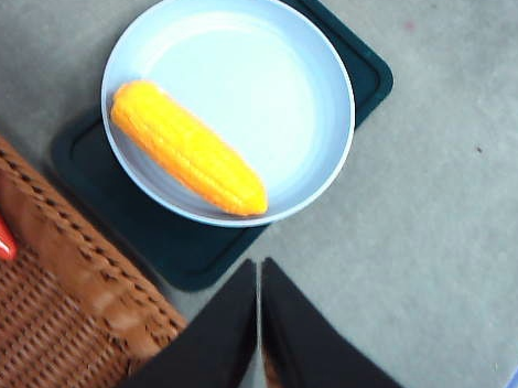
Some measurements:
- I'd like to know the width of the yellow-orange corn.
- Close to 0.044m.
- For the light-blue plate and the flat black tray, which is farther from the camera?
- Probably the light-blue plate.
- Quick check: how far is the yellow-orange corn at column 187, row 148 from the light-blue plate at column 262, row 64?
- Around 0.121m.
- Say the depth of the yellow-orange corn.
- About 0.361m.
